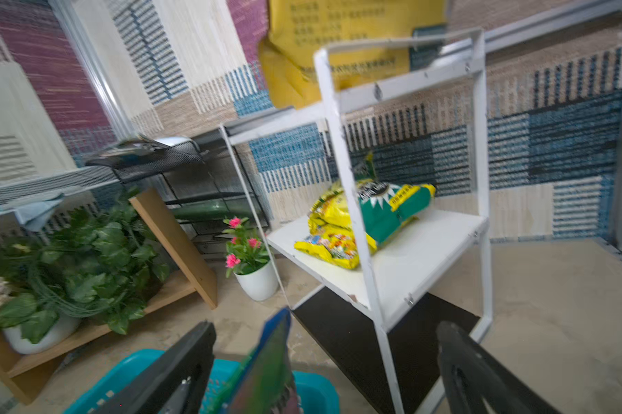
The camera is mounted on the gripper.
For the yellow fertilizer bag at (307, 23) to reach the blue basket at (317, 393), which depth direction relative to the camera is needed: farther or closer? farther
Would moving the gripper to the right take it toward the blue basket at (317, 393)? no
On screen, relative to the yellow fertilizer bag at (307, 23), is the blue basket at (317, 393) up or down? down
